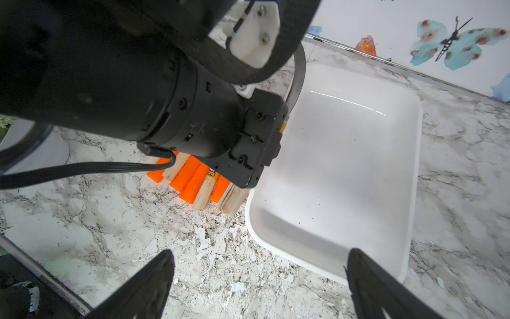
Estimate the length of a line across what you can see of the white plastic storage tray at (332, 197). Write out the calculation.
Physical size ≈ 35.3 cm
Edges: (317, 272), (368, 77)
Size in the image = √((368 - 317)² + (272 - 77)²) = 202 px
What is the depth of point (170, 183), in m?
0.365
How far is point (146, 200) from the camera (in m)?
0.369
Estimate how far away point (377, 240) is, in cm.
32.5
